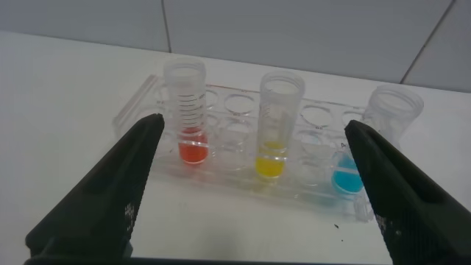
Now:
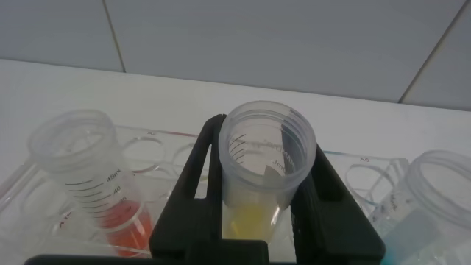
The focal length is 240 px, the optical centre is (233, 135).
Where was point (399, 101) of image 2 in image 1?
[401, 82]
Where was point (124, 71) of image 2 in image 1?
[170, 51]
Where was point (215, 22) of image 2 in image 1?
[249, 12]
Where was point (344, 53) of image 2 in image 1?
[353, 39]
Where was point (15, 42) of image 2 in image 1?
[88, 26]
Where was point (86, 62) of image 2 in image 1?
[141, 43]
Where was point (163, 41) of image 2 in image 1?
[206, 27]
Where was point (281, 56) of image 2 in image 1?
[301, 41]
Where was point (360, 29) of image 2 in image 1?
[366, 19]
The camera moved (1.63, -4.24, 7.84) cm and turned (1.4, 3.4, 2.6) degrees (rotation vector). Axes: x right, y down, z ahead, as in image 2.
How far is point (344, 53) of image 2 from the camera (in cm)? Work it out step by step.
In image 1: (353, 39)
Lens distortion: small
With the camera's turn undone = (353, 39) rotated by (-1.4, -3.4, -2.6) degrees = (331, 43)
Shift in x = 331 − 344 = -13 px
Pixels from centre = 331 − 233 = 98 px
Depth = (focal length × move right − pixels from centre × move ahead) / shift = (240 × 1.63 − 98 × 7.84) / (-13) = (391.2 − 768.32) / (-13) = -377.12 / (-13) = 29.0 cm
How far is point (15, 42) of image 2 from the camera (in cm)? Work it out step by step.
In image 1: (88, 26)
Lens distortion: small
With the camera's turn undone = (88, 26) rotated by (-1.4, -3.4, -2.6) degrees = (65, 36)
Shift in x = 65 − 15 = 50 px
Pixels from centre = 65 − 233 = -168 px
Depth = (focal length × move right − pixels from centre × move ahead) / shift = (240 × 1.63 − (-168) × 7.84) / 50 = (391.2 − (-1317.12)) / 50 = 1708.32 / 50 = 34.2 cm
